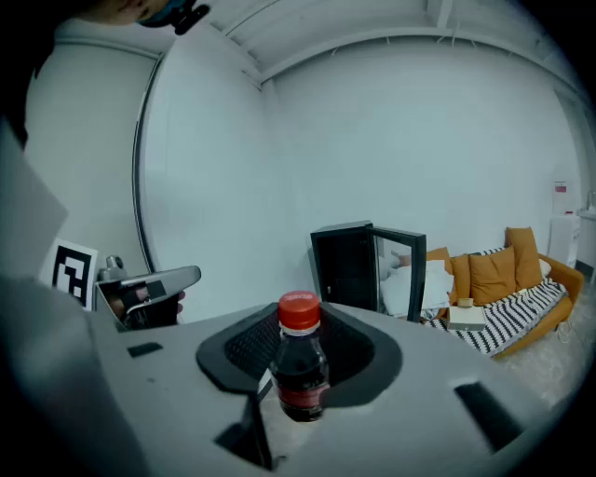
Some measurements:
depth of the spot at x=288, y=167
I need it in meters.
Looks like 1.217 m.

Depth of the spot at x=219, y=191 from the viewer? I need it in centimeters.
70.8 cm, roughly.

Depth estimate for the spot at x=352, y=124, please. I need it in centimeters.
That's 93.6 cm.

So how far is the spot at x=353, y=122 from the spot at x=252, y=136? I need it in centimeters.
Best guess: 84.3 cm.

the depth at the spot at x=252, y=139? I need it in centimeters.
The depth is 100.4 cm.

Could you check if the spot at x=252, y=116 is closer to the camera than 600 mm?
no

